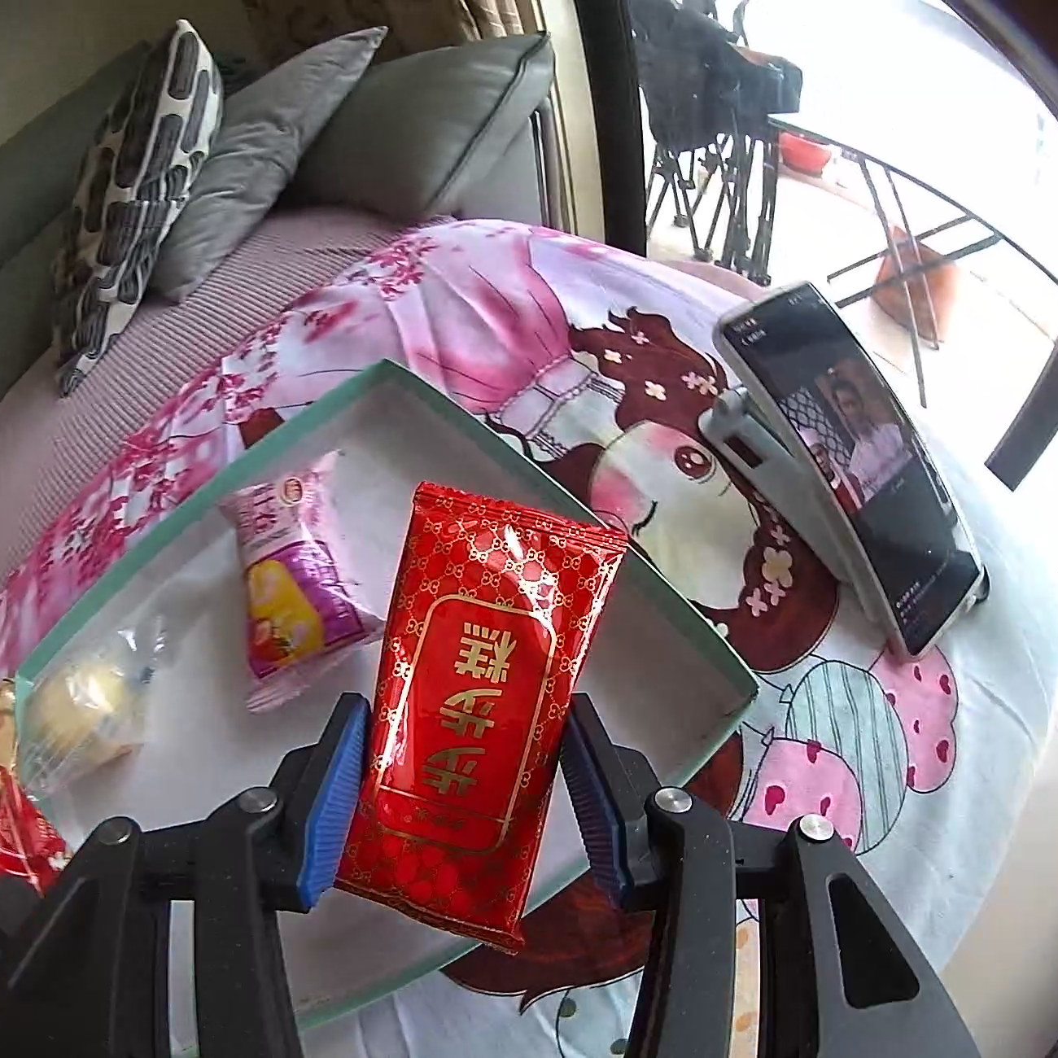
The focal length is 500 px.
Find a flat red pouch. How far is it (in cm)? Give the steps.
Location: (491, 692)
Edges: (375, 691), (561, 739)
Size in pixels = sqrt((561 - 375)^2 + (739 - 691)^2) = 192 px
Physical size: about 4.3 cm
Distance from the camera = focal length * physical size / size in pixels = 500 * 4.3 / 192 = 11.2 cm
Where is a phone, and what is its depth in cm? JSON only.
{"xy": [857, 465], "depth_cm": 14.7}
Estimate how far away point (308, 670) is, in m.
0.177
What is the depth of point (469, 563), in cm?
11.4
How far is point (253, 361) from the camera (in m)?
0.328
